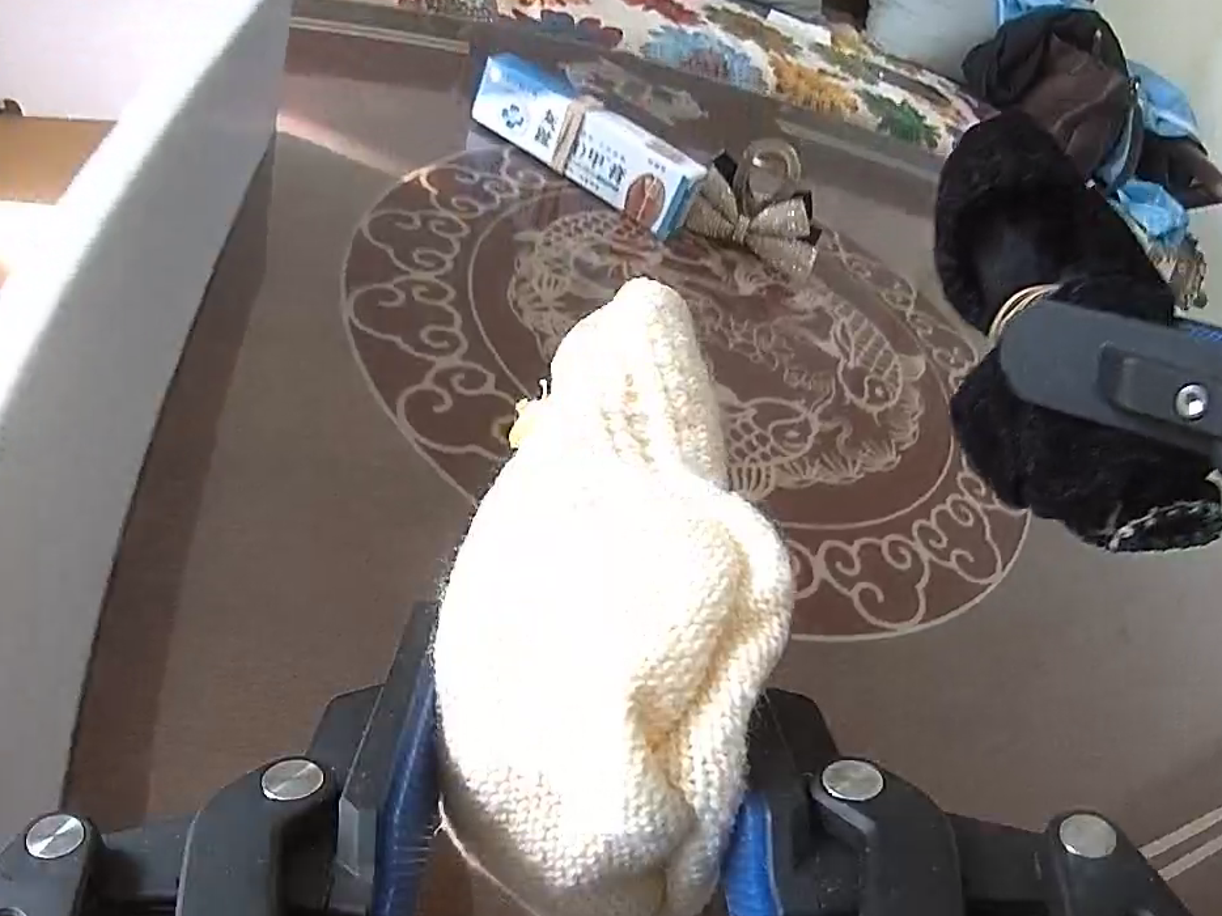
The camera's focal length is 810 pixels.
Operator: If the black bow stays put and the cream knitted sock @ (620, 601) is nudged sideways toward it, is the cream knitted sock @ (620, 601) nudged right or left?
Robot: Right
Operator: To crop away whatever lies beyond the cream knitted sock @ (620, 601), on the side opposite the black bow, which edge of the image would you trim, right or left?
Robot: Left
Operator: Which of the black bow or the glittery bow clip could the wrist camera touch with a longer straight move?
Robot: The glittery bow clip
